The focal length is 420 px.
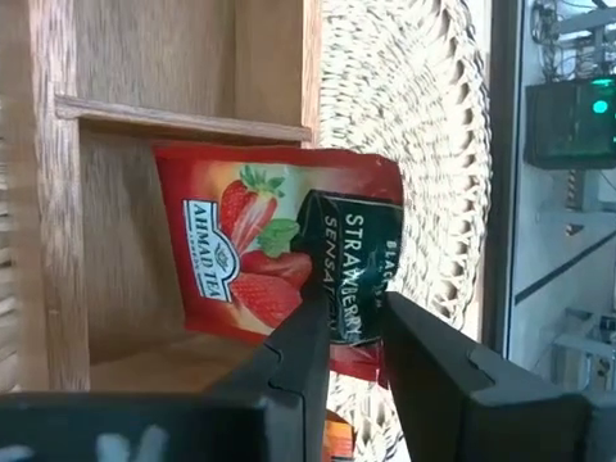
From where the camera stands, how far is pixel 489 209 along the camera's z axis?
13.38 inches

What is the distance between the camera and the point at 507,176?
332 mm

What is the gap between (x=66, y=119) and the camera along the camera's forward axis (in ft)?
0.29

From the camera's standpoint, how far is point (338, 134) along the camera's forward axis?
0.21 m

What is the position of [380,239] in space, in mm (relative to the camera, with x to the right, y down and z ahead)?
(17, 2, 97)

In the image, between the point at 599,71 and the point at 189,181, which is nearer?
the point at 189,181

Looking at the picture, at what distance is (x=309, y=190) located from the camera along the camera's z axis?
10.1 centimetres

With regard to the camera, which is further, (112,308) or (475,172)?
(475,172)

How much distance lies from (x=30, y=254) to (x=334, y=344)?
0.07 metres

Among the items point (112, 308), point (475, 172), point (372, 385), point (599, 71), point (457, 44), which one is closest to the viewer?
point (112, 308)

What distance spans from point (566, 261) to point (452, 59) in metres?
3.06

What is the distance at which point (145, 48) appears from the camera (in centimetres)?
13.8

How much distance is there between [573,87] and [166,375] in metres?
2.49

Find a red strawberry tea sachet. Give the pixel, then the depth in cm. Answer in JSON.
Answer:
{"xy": [270, 244], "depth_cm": 11.0}

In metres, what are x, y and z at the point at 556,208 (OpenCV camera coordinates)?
(1.561, -0.141, 2.576)

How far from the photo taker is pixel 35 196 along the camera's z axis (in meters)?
0.09

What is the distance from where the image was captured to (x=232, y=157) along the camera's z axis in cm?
11.0

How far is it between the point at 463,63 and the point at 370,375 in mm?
257
